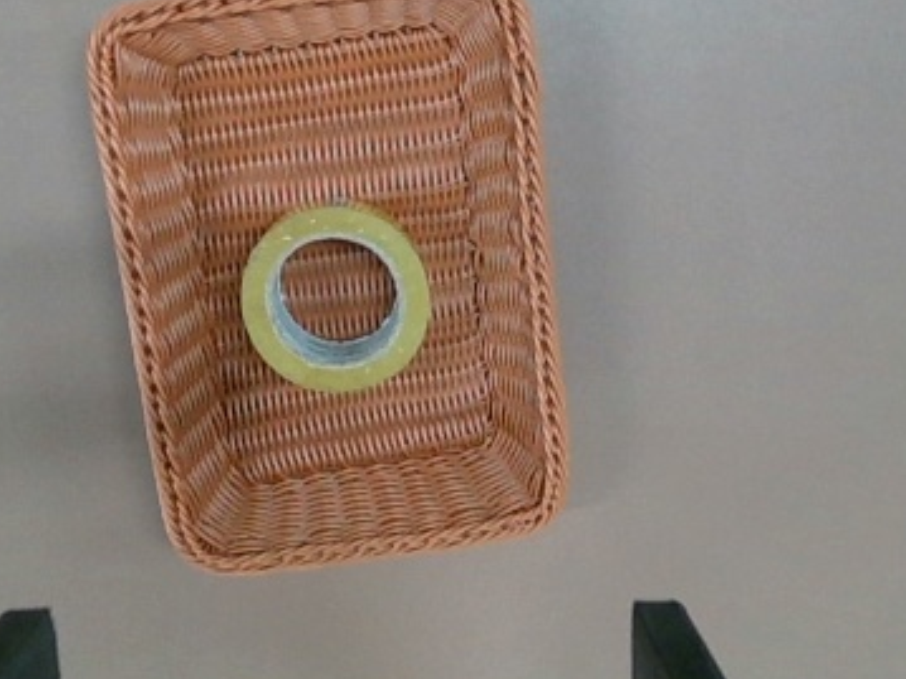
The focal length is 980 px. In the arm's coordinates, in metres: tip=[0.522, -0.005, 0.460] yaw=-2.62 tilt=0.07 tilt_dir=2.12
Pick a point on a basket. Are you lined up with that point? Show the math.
Basket: at (140, 301)
Spot straight below the gripper: (381, 240)
Offset right in the image ~ -0.139 m
Offset up in the image ~ -0.032 m
Image right, in the arm's axes = (cos(yaw), sin(yaw)) = (cos(-2.62), sin(-2.62)) = (-0.867, -0.498)
Image up, in the arm's axes = (-sin(yaw), cos(yaw)) = (0.498, -0.867)
Move = offset right * image right + offset up * image up = -0.139 * (-0.867, -0.498) + (-0.032) * (0.498, -0.867) = (0.105, 0.097) m
Target = tip + move = (0.522, -0.005) + (0.105, 0.097) = (0.627, 0.092) m
Distance to move = sqrt(0.105**2 + 0.097**2) = 0.143 m
Lined up (within 0.02 m)? 0.143 >= 0.02, so no
